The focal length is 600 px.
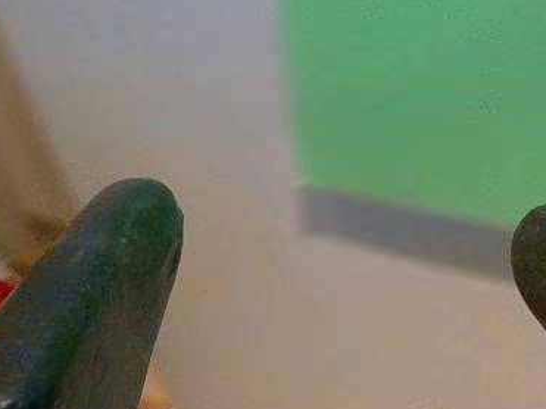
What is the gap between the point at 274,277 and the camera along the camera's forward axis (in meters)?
0.51

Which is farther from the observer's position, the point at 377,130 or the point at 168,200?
the point at 377,130

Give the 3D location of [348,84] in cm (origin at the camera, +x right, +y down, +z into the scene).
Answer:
(4.5, -7.2, 34.8)

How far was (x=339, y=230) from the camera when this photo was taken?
434 mm

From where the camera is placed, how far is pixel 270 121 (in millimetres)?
398

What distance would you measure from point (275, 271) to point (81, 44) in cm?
23.7

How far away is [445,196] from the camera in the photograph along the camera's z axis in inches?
14.24

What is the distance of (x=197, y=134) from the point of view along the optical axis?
44.4cm

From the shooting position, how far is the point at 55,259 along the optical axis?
0.243 feet

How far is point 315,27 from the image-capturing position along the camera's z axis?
0.34 m

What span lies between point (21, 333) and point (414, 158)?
0.32m

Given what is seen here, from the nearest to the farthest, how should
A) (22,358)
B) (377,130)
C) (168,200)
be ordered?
(22,358) < (168,200) < (377,130)

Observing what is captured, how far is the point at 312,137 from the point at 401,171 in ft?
0.20

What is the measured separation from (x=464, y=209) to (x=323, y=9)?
0.15m

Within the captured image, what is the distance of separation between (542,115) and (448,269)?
0.467 ft

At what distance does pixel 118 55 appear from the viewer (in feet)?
1.43

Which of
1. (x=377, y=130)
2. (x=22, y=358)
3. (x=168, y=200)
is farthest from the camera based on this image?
(x=377, y=130)

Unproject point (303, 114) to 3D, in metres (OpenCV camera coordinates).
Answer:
(0.020, -0.058, 0.378)

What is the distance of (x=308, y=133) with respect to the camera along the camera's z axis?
0.39m

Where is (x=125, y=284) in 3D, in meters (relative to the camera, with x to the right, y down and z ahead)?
(-0.018, 0.010, 0.075)

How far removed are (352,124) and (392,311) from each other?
17.5 centimetres

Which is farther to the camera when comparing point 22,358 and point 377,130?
point 377,130
